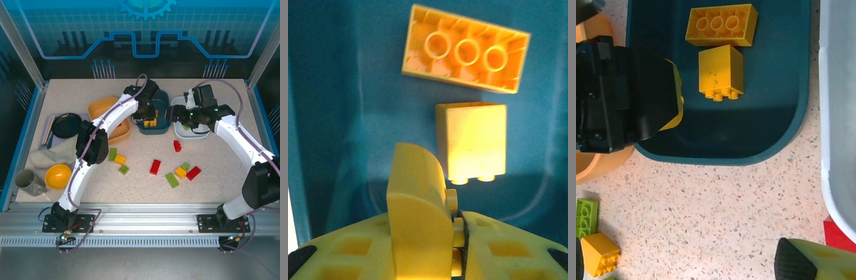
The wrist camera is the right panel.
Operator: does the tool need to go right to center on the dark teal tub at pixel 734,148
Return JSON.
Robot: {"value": true}
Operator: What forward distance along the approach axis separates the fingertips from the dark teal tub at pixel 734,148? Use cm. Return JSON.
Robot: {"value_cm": 18.4}
